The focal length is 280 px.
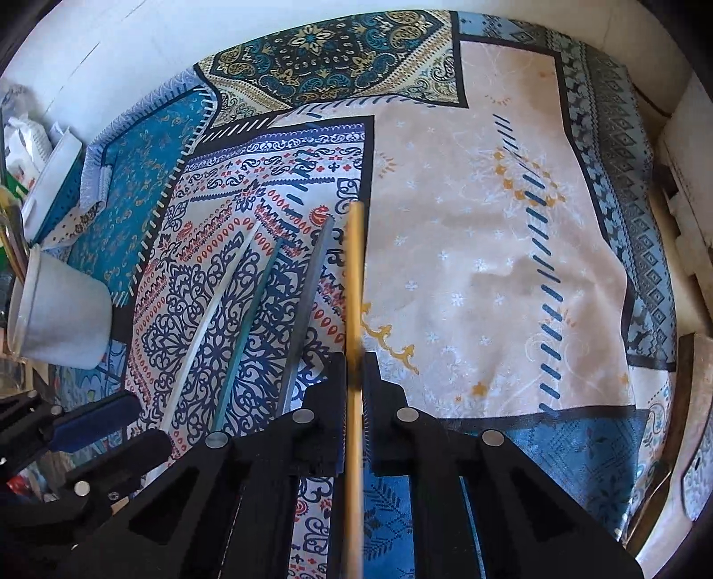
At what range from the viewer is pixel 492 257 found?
0.127m

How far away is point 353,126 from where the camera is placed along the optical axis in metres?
0.170

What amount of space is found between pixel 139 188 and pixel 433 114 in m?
0.284

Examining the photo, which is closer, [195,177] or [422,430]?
[422,430]

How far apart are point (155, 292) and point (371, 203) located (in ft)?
0.524

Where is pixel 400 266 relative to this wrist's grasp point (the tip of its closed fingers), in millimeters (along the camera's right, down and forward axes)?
(25, -50, 4)

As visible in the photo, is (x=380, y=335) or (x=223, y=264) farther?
(x=223, y=264)

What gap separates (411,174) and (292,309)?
10.4 cm

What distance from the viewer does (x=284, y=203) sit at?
0.162m

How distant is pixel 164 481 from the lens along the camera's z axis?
47 mm

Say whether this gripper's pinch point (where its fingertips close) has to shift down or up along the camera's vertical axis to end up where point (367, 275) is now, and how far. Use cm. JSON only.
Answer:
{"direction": "up", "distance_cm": 4.6}

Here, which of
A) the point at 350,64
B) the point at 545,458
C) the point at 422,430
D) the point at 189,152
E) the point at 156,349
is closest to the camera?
the point at 422,430

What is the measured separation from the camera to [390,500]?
0.104 m

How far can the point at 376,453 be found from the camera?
0.067 metres

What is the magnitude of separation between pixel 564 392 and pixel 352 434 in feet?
0.357

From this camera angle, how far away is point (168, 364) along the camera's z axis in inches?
5.73

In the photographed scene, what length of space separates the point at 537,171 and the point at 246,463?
21.7 cm

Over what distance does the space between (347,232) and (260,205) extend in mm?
65

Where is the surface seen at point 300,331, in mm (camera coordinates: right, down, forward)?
(-24, 18, 132)

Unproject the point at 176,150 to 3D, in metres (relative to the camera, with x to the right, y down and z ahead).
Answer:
(-0.177, -0.148, 0.213)

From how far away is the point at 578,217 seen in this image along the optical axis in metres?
0.121

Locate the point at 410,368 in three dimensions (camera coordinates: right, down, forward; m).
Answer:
(0.028, 0.034, 0.121)

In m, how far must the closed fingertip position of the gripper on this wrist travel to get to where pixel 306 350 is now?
0.023

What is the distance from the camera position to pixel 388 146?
0.523 ft

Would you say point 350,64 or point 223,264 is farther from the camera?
point 350,64

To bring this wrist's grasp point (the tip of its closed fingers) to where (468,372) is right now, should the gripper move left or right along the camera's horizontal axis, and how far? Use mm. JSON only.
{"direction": "right", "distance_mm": 55}

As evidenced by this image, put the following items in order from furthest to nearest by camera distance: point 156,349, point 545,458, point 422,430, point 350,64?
point 350,64 > point 156,349 > point 545,458 > point 422,430
